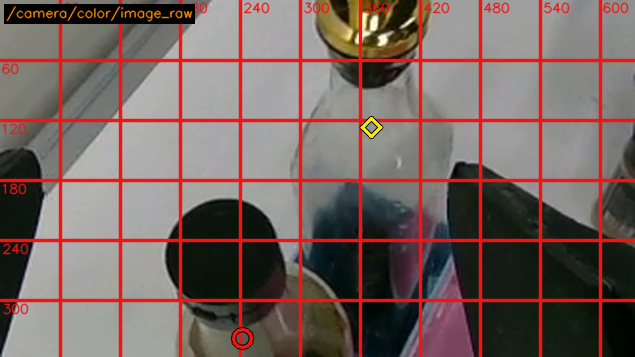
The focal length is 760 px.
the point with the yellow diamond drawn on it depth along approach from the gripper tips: 7.7 cm
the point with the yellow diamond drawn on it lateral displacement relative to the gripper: 4.1 cm to the right
